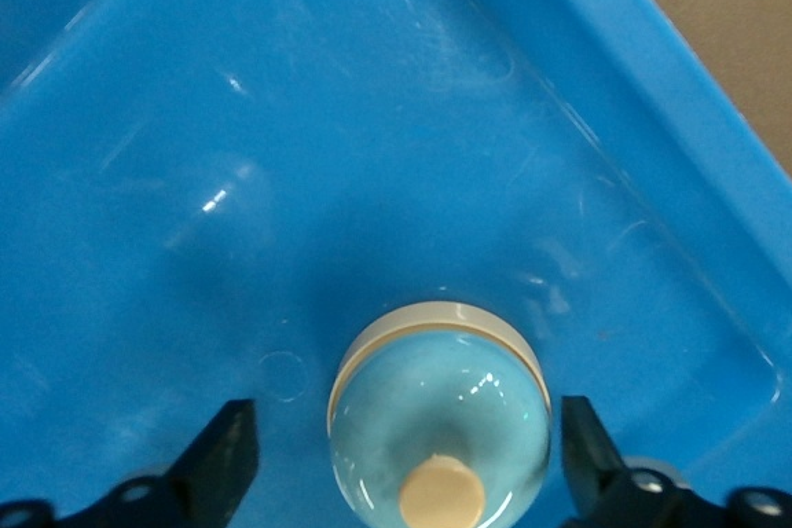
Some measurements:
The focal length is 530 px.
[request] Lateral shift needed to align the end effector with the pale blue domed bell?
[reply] 0.010 m to the right
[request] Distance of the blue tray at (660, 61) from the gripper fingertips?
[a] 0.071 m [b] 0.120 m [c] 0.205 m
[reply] b
